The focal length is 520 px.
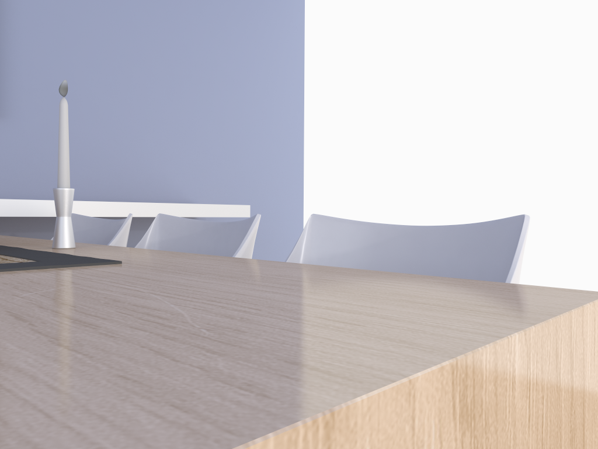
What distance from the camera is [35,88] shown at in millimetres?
2315

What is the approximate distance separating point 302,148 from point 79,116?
5.04ft

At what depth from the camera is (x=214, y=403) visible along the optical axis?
0.19 metres

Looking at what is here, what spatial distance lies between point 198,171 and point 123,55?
0.72 m

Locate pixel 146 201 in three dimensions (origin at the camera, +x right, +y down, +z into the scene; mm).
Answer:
(-801, -118, 2716)

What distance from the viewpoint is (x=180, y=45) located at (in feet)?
9.36

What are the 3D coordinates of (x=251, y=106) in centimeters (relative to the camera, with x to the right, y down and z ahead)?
(-30, -73, 323)

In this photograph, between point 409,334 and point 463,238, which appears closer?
point 409,334

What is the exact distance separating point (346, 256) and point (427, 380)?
790 millimetres

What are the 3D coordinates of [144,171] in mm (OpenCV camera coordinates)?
(-807, -279, 2706)

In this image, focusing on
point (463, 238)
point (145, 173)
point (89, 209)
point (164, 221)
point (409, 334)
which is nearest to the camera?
point (409, 334)

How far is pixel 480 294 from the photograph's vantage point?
0.47 metres

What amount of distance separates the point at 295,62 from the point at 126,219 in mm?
2270

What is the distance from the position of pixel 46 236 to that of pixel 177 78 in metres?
1.09

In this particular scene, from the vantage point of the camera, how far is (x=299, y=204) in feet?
11.7

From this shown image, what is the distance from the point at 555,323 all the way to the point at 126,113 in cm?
258

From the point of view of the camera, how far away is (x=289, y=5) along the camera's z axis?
3454 mm

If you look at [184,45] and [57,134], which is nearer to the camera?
[57,134]

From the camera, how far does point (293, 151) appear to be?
3504 mm

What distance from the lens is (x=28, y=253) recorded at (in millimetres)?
878

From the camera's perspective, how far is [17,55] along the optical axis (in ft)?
7.41

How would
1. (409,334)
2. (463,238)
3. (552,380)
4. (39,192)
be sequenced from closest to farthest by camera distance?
(409,334), (552,380), (463,238), (39,192)
